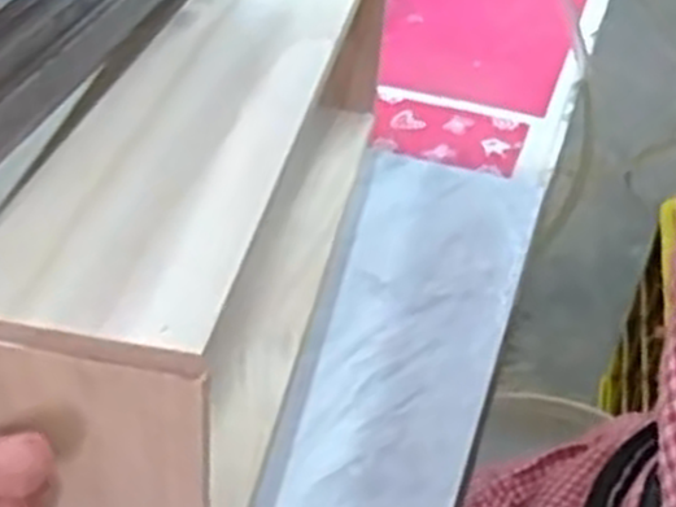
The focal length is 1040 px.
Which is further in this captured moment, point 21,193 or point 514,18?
point 514,18

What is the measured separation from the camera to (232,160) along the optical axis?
31.2cm

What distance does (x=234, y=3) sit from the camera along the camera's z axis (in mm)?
400

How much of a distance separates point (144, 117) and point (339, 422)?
143mm

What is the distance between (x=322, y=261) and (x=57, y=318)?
0.761 feet

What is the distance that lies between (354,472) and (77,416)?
0.471 ft

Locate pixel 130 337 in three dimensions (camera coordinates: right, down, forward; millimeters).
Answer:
(-50, 20, 246)

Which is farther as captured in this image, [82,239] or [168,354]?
[82,239]

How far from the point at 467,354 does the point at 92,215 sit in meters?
0.201

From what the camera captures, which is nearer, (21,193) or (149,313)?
(149,313)

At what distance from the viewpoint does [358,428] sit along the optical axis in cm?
39.7

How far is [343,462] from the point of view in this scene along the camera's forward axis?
383 mm

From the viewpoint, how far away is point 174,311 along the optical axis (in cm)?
25.4

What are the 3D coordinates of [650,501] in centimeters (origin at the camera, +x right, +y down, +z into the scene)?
(10.3, 8.2, 34.4)

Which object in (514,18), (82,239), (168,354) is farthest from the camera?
(514,18)

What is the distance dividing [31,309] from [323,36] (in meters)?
0.175

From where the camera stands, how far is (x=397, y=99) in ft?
2.036

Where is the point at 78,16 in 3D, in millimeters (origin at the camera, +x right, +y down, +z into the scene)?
(-76, -70, 303)

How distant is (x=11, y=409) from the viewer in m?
0.266

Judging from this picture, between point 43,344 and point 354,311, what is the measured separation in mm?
217

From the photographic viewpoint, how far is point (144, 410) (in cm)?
25.7

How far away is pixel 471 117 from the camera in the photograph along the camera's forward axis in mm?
607

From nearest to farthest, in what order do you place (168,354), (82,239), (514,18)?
(168,354) → (82,239) → (514,18)
